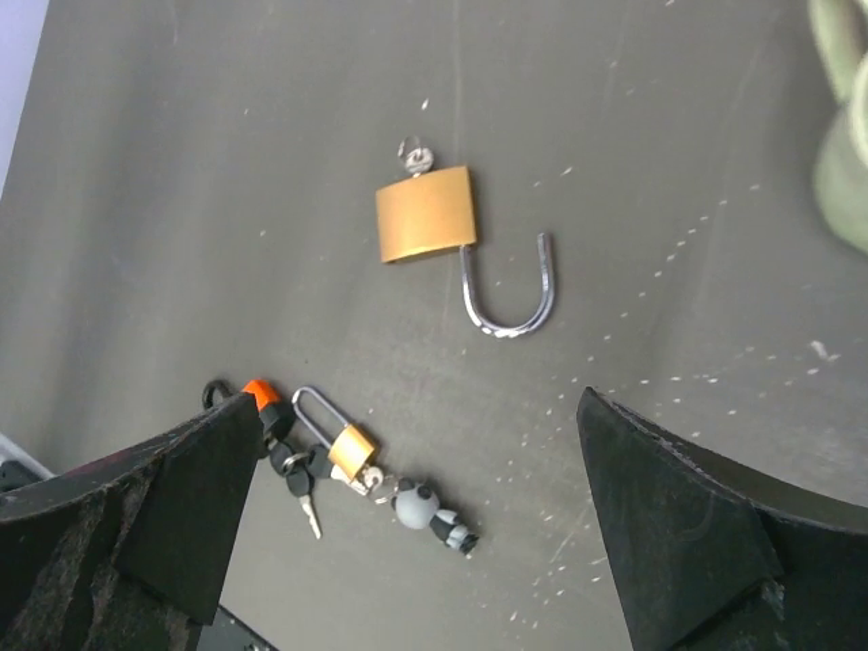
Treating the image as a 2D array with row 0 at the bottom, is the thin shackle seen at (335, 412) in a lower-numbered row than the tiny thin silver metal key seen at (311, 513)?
no
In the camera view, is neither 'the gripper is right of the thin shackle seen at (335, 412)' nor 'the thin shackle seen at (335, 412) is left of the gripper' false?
yes
